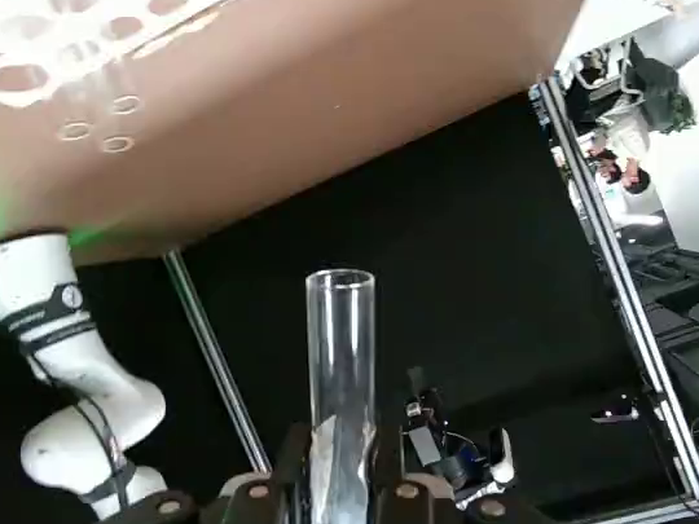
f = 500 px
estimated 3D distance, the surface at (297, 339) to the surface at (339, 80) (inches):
35.8
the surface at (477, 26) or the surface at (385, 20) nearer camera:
surface at (385, 20)
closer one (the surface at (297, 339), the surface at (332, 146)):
surface at (332, 146)
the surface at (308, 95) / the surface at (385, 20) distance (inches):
6.9
